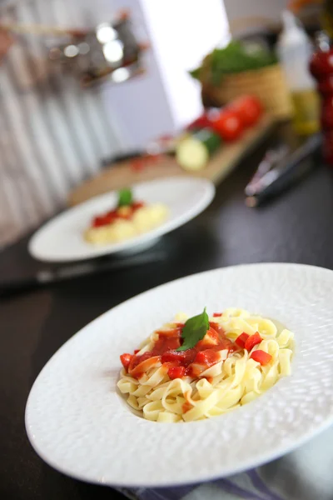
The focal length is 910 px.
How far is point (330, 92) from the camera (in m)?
1.505
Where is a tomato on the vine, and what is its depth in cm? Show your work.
Location: (227, 125)
Edges: (218, 114), (238, 138)
Apparent size = √((238 − 218)² + (138 − 114)²) = 31 px
Real size ≈ 6.4 cm
Distance = focal length × real size ÷ apparent size = 910 × 6.4 ÷ 31 = 187.9 cm
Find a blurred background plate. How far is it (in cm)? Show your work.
Location: (80, 217)
Edges: (30, 251), (213, 187)
Apparent size = √((213 − 30)² + (251 − 187)²) = 194 px
Real size ≈ 31.9 cm
Distance = focal length × real size ÷ apparent size = 910 × 31.9 ÷ 194 = 149.6 cm
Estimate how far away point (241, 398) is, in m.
1.025
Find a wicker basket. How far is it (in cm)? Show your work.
Location: (255, 87)
Edges: (203, 84), (288, 93)
Apparent size = √((288 − 203)² + (93 − 84)²) = 85 px
Real size ≈ 19.2 cm
Distance = focal length × real size ÷ apparent size = 910 × 19.2 ÷ 85 = 205.6 cm
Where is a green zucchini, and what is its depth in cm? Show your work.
Location: (196, 149)
Edges: (179, 164), (216, 133)
Apparent size = √((216 − 179)² + (164 − 133)²) = 48 px
Real size ≈ 9.3 cm
Distance = focal length × real size ÷ apparent size = 910 × 9.3 ÷ 48 = 176.3 cm
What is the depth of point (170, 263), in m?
1.365
